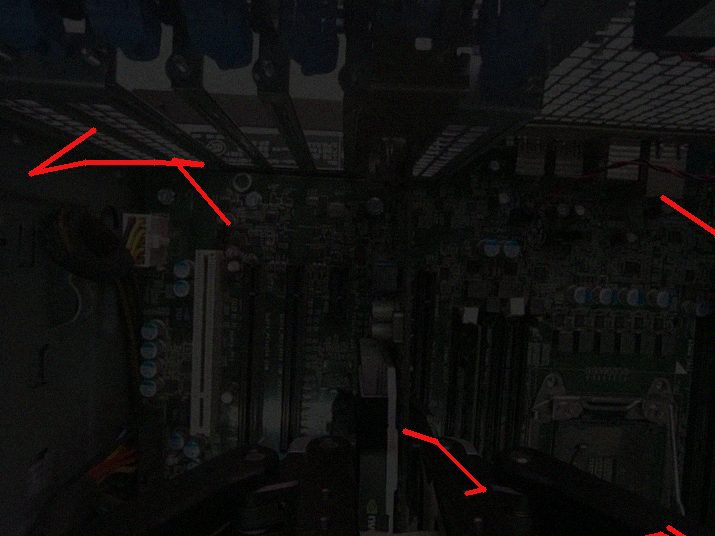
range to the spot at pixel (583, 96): 15 centimeters
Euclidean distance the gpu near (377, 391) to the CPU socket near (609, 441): 16 centimeters
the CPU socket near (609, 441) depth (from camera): 22 centimeters
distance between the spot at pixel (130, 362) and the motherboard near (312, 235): 11 centimeters
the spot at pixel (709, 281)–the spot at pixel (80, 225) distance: 28 centimeters
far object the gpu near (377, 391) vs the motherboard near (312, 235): the motherboard
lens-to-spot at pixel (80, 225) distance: 15 centimeters
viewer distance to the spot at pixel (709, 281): 22 centimeters
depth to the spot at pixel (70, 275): 16 centimeters
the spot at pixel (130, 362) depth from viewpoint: 21 centimeters
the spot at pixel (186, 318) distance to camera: 21 centimeters
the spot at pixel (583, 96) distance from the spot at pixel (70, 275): 19 centimeters
